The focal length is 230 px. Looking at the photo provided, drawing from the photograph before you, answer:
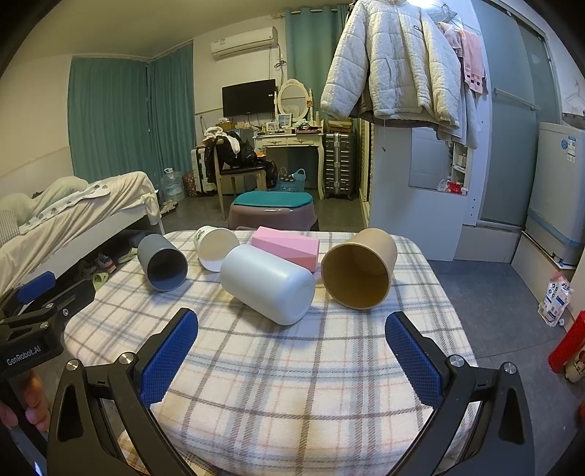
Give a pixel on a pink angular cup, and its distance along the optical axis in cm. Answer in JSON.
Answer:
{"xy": [289, 247], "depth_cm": 32.1}

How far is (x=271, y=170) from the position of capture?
1.787 m

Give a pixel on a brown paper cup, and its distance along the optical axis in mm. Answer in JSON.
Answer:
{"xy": [360, 267], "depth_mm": 319}

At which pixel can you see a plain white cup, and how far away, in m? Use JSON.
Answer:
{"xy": [269, 284], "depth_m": 0.230}

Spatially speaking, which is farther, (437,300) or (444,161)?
(444,161)

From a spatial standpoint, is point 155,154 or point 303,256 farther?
point 155,154

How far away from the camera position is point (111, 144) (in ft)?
7.274

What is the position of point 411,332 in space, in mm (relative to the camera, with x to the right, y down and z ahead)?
(51, 37, 82)

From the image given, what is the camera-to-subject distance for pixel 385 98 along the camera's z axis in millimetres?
723

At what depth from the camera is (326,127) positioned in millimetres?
2254

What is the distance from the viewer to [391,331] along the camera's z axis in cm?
9.7

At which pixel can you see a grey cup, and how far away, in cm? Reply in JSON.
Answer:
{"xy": [163, 263], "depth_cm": 36.0}

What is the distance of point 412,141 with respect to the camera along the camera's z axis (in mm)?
958

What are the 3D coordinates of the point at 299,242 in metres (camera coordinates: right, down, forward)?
(0.011, -0.005, 0.327)

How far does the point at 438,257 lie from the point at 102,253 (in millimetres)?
2372

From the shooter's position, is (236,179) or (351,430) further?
(236,179)

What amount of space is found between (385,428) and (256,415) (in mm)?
112

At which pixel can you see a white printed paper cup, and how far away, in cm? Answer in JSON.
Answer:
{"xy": [216, 247], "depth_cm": 34.9}

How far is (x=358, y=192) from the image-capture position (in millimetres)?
2378

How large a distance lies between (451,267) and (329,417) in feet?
4.666

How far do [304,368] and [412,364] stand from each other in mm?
150

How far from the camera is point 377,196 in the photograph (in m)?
1.138
